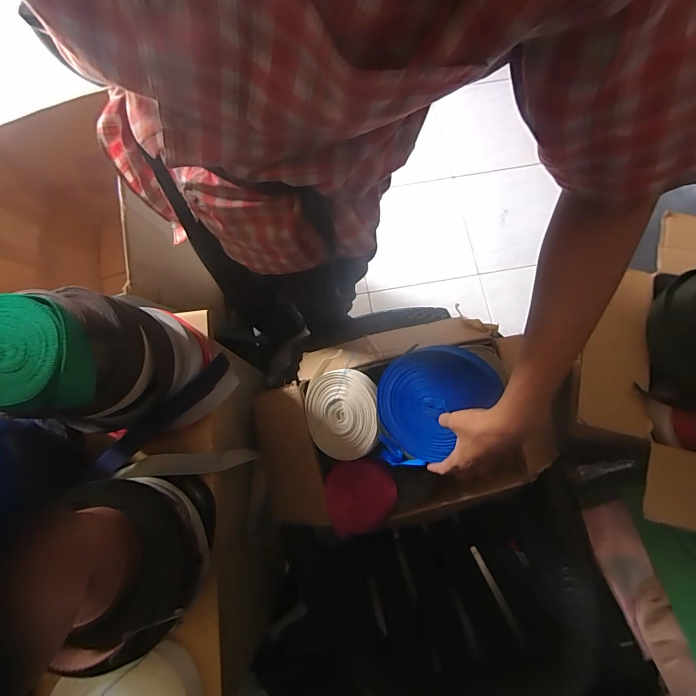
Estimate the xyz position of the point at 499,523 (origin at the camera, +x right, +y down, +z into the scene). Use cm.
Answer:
(29.9, 34.7, 76.1)

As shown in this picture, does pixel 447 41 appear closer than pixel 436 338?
Yes

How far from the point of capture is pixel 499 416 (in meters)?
0.39

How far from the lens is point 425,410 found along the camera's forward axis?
0.52 meters

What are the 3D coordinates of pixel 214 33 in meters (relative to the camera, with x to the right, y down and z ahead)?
(-0.070, -0.166, 0.203)

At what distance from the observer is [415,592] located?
0.70 metres

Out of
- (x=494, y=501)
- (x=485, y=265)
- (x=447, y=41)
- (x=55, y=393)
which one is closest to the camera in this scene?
(x=447, y=41)

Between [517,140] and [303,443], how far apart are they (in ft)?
4.99

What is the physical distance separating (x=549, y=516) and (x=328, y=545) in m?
0.42

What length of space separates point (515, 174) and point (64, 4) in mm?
1533

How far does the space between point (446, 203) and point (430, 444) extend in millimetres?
1176

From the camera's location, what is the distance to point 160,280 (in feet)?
2.42

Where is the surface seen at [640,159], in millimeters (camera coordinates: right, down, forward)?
(168, -108, 221)

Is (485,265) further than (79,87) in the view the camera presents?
No

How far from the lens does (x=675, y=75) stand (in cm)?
17.3

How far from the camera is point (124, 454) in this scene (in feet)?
1.43

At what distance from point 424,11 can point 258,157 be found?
172mm

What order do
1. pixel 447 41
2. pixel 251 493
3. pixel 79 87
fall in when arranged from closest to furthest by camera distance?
pixel 447 41
pixel 251 493
pixel 79 87

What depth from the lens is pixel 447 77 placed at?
181 millimetres

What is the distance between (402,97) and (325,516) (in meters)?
0.63

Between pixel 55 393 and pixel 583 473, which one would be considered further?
pixel 583 473

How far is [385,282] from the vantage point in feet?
4.92

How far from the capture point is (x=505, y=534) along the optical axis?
2.430 feet
